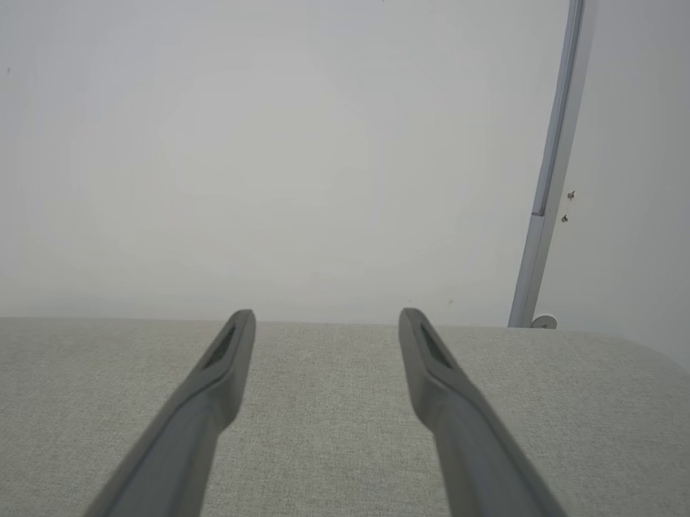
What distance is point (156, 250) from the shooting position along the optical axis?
0.577 meters

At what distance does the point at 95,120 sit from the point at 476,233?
605mm

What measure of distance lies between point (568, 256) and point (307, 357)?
0.489 m

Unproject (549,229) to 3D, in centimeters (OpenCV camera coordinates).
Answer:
(32.6, -4.6, 59.0)

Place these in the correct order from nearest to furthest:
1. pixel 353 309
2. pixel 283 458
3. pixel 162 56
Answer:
pixel 283 458
pixel 162 56
pixel 353 309

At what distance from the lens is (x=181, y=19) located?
1.503 ft

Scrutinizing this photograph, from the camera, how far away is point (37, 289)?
60.9cm

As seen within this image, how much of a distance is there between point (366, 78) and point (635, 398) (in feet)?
1.514

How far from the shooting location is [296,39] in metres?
0.466

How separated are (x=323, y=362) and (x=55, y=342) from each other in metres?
0.326

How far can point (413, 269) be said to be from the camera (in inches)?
22.71

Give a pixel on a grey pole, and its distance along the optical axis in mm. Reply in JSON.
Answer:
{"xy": [549, 180], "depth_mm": 562}

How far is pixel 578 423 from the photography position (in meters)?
0.294

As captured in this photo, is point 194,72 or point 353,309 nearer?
point 194,72

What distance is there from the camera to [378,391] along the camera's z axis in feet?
1.055

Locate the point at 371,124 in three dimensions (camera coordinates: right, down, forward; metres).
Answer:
(0.036, -0.189, 0.502)

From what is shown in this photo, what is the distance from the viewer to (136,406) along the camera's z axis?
0.976 feet

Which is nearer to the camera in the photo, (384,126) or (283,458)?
(283,458)

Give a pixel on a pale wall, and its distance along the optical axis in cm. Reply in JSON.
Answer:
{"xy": [218, 143], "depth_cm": 51.3}
